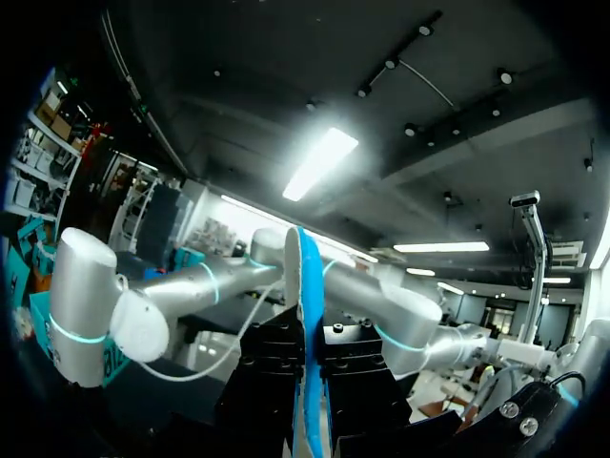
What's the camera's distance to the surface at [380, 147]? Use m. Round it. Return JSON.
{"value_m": 2.4}
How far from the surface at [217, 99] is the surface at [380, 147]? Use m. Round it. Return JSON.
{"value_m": 2.6}
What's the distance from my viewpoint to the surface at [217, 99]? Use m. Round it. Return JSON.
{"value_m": 2.4}
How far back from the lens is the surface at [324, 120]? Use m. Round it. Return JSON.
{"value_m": 2.4}
